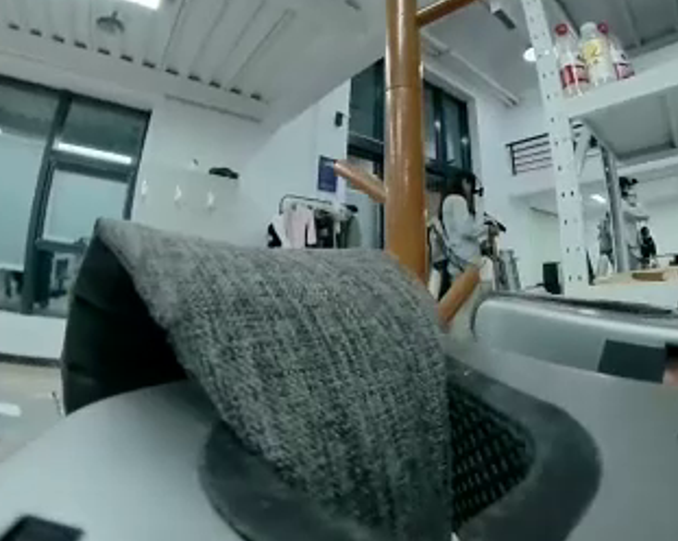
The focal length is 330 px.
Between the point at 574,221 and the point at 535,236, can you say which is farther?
the point at 535,236

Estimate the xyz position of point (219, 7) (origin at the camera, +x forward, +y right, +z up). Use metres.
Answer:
(1.934, -0.995, 1.904)

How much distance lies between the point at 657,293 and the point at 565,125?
1.315 feet

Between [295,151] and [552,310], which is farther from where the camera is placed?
[295,151]

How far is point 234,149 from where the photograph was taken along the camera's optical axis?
3.35 m

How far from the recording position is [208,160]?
3.20 metres

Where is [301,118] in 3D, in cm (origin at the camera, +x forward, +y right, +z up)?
(381.3, -50.5, 185.6)

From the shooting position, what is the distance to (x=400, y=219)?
22.4 cm

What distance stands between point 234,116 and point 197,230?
1415 millimetres

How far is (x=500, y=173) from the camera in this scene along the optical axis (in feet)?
21.51

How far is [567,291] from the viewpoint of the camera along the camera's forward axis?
0.60 m

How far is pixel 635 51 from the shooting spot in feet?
2.46

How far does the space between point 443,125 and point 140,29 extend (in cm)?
531.6

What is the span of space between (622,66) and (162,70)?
371.7 centimetres

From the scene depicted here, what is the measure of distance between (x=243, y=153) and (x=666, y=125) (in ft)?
11.65

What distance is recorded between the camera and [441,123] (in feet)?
18.67

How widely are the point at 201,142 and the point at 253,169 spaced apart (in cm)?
62.4

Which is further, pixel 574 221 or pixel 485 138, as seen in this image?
pixel 485 138

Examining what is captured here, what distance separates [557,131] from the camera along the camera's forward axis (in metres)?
0.59

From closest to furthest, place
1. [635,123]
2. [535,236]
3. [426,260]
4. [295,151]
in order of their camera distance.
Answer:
[426,260] → [635,123] → [295,151] → [535,236]

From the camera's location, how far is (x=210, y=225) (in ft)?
9.46

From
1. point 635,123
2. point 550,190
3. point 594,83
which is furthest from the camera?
point 550,190

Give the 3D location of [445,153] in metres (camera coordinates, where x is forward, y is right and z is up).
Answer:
(5.753, 2.030, 2.169)
